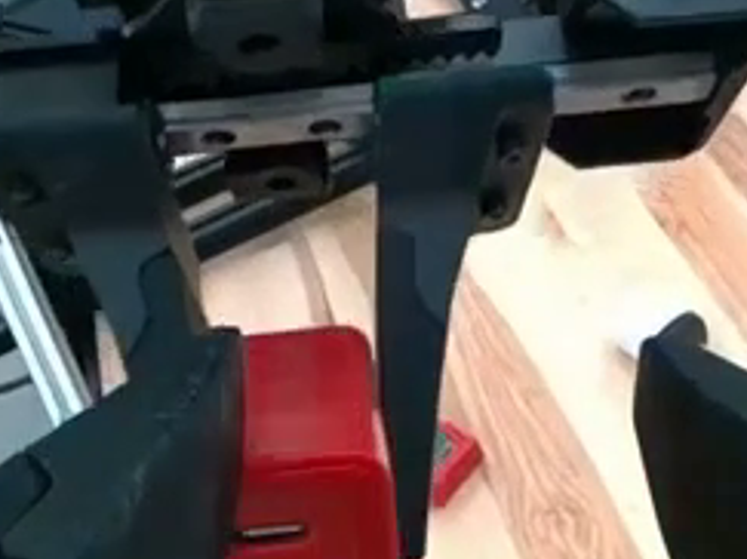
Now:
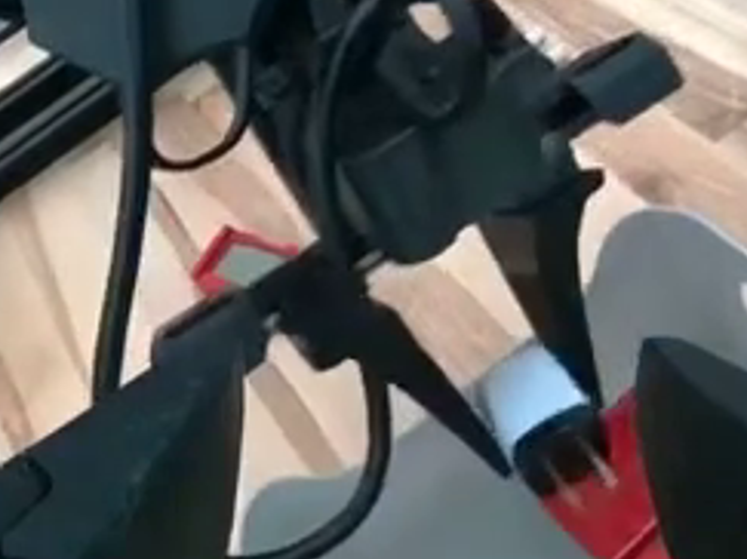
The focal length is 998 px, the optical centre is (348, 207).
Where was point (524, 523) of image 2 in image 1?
out of view
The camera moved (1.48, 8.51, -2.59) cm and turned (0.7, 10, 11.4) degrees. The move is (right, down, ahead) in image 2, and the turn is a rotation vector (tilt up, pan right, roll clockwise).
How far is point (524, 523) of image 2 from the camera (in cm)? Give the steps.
Match in image 1: out of view, so can't triangulate
Depth ≈ 37.8 cm
